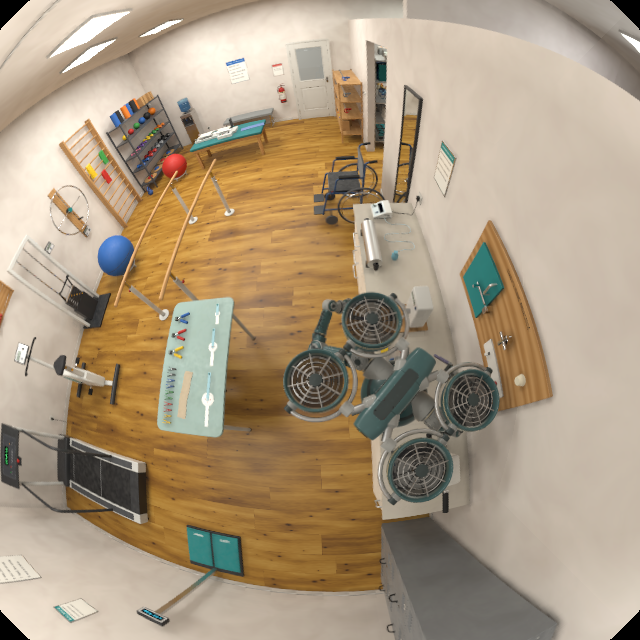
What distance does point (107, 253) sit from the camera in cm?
280.0

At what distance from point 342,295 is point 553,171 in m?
2.347

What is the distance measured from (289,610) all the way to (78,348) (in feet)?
14.682

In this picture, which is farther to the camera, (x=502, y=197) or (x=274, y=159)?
(x=274, y=159)

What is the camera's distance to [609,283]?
37.3cm

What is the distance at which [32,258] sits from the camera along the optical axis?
1.965 m

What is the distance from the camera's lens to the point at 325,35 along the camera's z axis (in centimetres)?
304.2

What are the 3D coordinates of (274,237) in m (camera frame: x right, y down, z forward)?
(-0.594, -1.076, 3.247)

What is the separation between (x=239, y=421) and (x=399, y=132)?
324.9 centimetres

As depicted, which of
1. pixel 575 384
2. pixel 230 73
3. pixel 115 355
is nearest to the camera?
pixel 575 384

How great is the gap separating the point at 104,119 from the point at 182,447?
5948 millimetres

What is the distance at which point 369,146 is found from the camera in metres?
3.903

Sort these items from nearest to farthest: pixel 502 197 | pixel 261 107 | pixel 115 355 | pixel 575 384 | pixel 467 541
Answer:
pixel 575 384, pixel 502 197, pixel 467 541, pixel 115 355, pixel 261 107

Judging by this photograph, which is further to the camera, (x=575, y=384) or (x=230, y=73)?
(x=230, y=73)

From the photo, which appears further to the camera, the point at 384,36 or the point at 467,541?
the point at 384,36

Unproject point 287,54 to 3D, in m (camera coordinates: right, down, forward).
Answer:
(-0.680, -5.554, 3.382)

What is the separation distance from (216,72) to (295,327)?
19.864ft

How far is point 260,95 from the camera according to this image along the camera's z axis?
4.353 metres

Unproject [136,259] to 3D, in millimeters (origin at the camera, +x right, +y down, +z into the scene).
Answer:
(-3037, -1001, 3488)

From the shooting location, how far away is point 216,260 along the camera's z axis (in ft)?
10.502

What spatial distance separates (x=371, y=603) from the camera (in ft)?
4.083

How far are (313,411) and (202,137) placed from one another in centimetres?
542.7

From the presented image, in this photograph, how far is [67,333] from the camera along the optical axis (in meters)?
2.692
